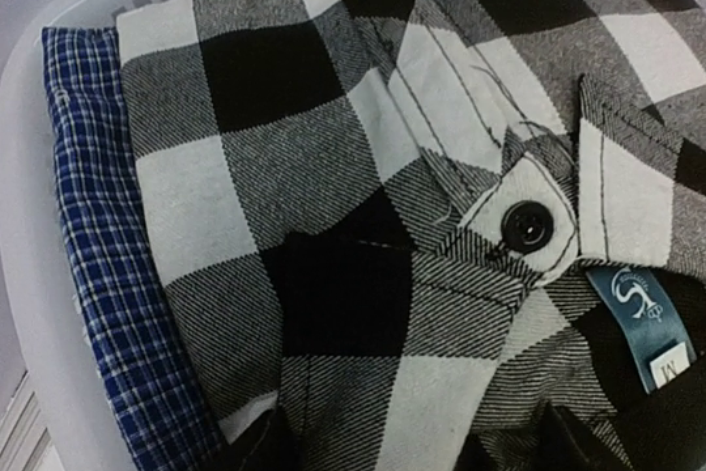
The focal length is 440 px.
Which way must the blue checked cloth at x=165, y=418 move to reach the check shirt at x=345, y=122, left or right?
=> right
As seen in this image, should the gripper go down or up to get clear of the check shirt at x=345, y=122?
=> down
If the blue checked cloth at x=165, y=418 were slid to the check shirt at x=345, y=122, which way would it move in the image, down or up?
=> up
